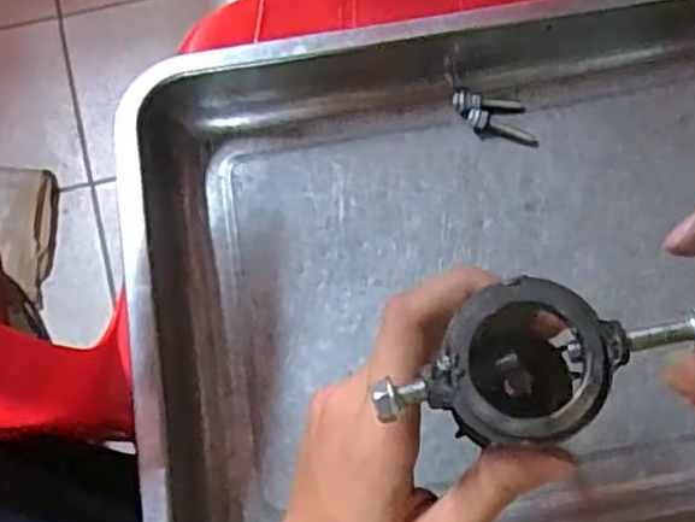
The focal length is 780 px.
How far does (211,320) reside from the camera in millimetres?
437

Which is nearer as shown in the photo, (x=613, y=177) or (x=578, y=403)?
(x=578, y=403)

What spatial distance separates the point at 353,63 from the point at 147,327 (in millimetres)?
195

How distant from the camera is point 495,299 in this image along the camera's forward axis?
22.6 cm

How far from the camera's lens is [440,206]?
0.446m

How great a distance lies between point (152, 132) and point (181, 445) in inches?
6.58

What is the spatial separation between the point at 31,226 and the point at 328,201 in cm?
56.1

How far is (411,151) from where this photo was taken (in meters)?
0.457

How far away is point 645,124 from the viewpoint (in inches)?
17.43

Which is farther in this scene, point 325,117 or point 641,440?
point 325,117

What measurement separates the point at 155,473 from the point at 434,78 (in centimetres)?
26.6

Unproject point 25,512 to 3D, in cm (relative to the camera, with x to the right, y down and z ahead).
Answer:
(-14.5, 11.6, 37.9)

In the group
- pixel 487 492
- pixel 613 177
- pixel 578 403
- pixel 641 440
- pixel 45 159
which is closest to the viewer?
pixel 578 403

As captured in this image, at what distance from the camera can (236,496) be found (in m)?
0.410

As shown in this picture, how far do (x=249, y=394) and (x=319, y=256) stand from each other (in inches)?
3.35

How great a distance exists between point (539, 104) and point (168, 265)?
0.229 m

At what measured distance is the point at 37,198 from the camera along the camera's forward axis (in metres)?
0.917

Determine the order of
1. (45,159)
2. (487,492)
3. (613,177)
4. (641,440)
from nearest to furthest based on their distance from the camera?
(487,492) < (641,440) < (613,177) < (45,159)

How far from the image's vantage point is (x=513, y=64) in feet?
1.513

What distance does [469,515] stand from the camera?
0.820 ft

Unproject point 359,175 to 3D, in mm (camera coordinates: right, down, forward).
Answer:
(8, -50, 457)

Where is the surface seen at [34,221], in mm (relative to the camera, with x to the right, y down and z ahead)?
(-337, -43, 910)

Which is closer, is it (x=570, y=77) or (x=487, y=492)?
(x=487, y=492)
